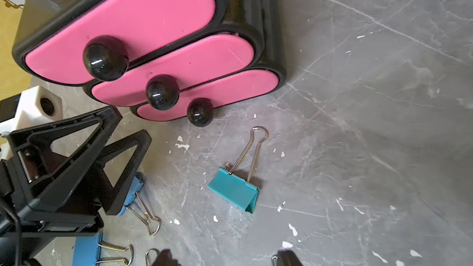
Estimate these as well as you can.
- Which direction, left or right as seen by the camera, moves the black knob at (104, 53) horizontally farther from the teal binder clip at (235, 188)?
- Left
- If the black knob is struck on the side facing away from the teal binder clip, which way does it get knocked from the camera's view, right or left?
- Right
- Would the camera flash's light be stronger by the time it reached the teal binder clip than at the black knob?
- No
